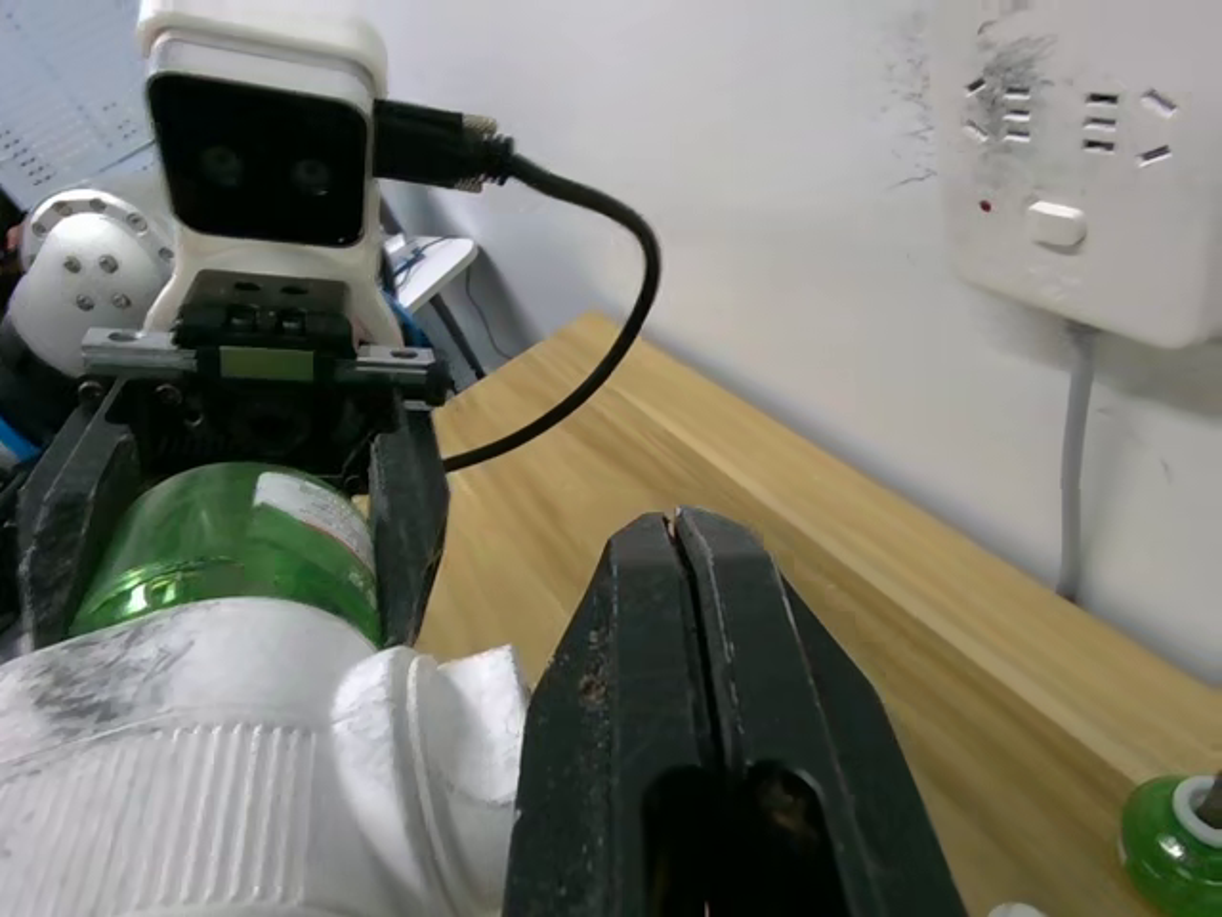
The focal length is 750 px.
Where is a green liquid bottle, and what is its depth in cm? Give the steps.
Pixel: (149, 572)
Edge pixels: (110, 547), (371, 555)
Size in the image = √((371 − 110)² + (555 − 547)²) = 261 px
Physical size ≈ 4.2 cm
Distance = focal length × physical size ÷ size in the image = 750 × 4.2 ÷ 261 = 12.1 cm
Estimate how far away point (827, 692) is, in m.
0.066
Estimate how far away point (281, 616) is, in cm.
9.7
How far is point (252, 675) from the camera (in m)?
0.084
